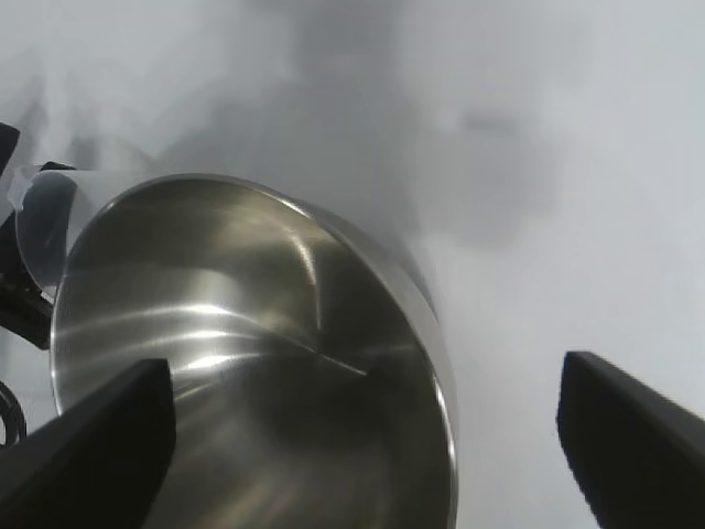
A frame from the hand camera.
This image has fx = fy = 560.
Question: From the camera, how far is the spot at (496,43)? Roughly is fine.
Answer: 25 cm

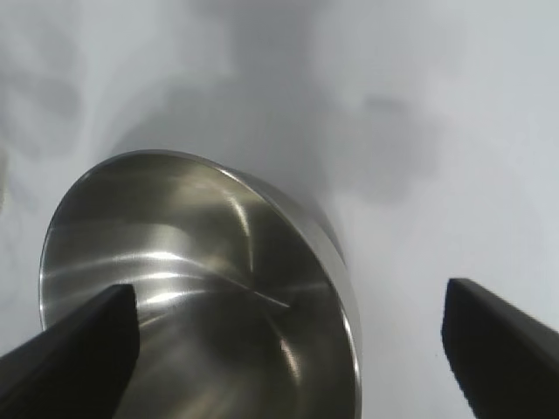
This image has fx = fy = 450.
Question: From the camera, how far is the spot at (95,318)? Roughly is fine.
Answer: 10 cm

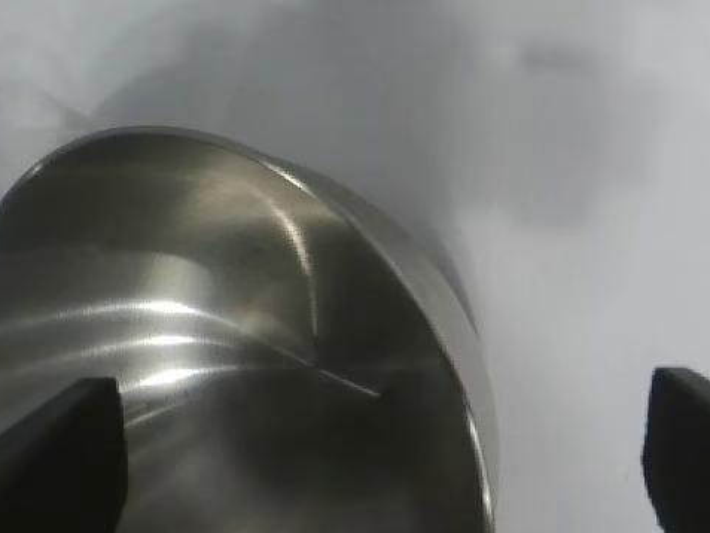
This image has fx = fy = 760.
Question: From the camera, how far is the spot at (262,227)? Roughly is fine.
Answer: 31 cm

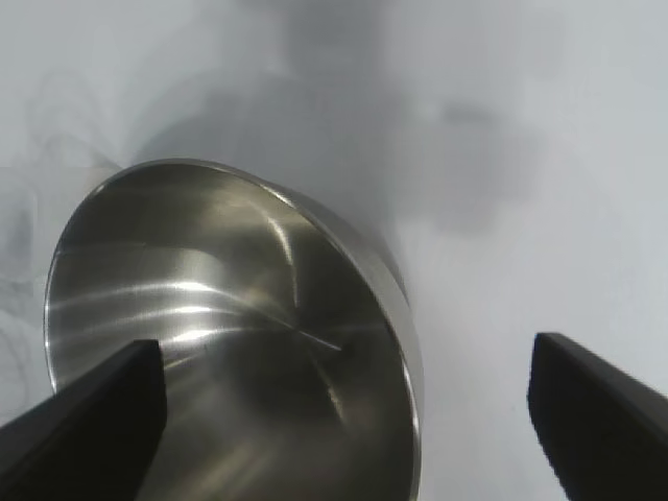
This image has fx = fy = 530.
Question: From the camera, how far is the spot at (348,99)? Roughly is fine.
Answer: 30 cm

